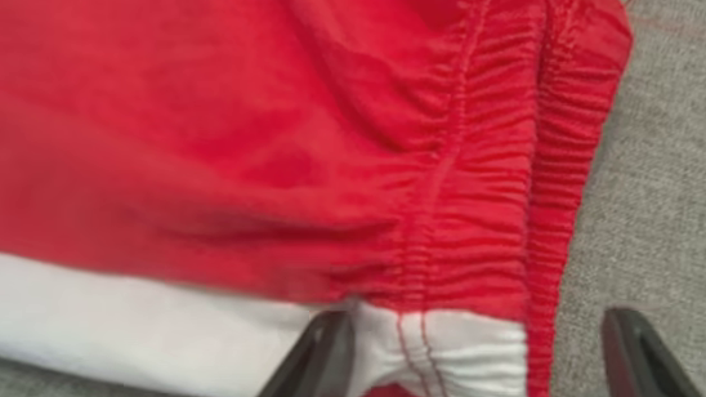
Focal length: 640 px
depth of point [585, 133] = 0.12 m
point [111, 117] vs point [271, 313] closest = point [271, 313]
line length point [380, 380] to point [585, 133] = 0.06 m
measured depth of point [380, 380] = 0.10 m
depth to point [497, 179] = 0.10 m
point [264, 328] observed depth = 0.12 m
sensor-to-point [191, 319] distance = 0.12 m
